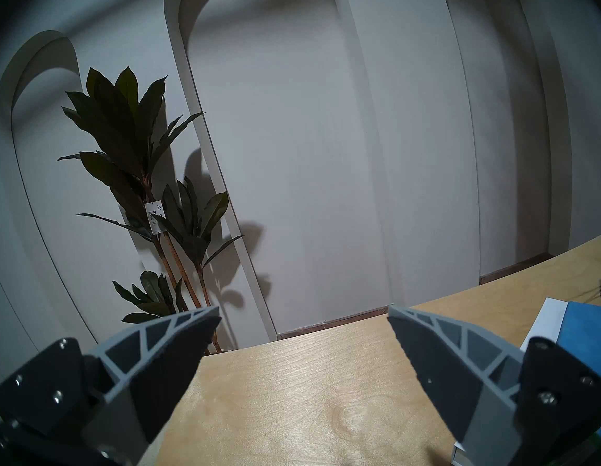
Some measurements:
Along the camera's viewing axis, the plant near (125, 138) is eighty-two centimetres out.
Measured from the camera, the closer of pixel (274, 424) and pixel (369, 67) is pixel (274, 424).
Depth comparison of pixel (235, 458) and pixel (473, 282): the farther is pixel (473, 282).
Pixel (70, 196) has a depth from the camera of one hundred thirty-three centimetres.
The direct distance between pixel (70, 196) and pixel (235, 458) works out to one hundred seventy-four centimetres.
The camera sees pixel (134, 315) at a depth of ninety-one centimetres.
The camera is separated from pixel (208, 108) by one hundred twenty-five centimetres.
